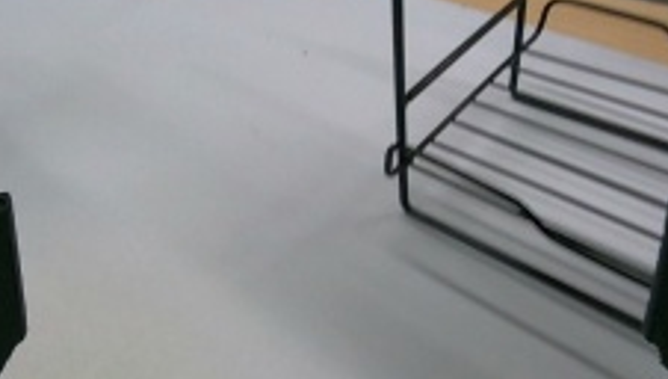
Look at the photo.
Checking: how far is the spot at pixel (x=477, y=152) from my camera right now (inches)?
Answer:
13.3 in
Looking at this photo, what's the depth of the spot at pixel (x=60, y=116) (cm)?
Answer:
39.2 cm
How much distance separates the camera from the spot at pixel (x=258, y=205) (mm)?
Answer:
324 mm
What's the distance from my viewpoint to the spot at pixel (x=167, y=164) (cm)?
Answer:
35.2 cm
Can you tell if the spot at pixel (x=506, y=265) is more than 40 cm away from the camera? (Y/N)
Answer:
N
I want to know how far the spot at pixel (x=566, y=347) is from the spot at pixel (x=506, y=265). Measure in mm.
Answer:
43 mm
